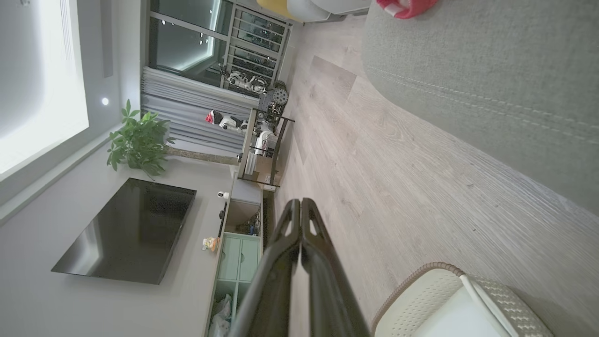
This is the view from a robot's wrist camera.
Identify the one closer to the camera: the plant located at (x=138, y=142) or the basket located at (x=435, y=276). That would be the basket.
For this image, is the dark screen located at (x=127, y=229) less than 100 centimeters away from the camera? no
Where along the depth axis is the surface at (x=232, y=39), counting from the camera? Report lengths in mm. The camera is 3615 millimeters from the surface at (x=232, y=39).
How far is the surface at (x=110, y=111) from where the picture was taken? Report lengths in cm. It's 338.2 centimeters away.
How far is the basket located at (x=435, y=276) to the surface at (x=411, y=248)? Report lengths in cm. About 24.4 centimeters apart.
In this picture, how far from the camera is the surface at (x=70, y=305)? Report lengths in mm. It's roughly 1541 millimeters from the lens.
